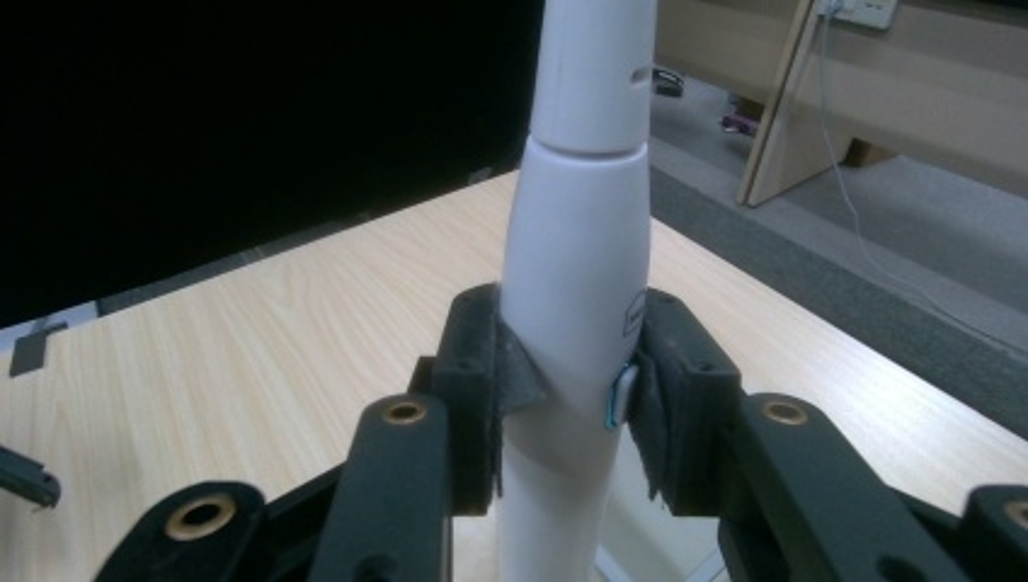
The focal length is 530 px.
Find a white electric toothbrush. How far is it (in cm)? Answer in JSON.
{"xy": [575, 263], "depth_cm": 8.0}
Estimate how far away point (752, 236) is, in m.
1.62
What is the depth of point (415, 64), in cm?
60.9
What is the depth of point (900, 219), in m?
1.68
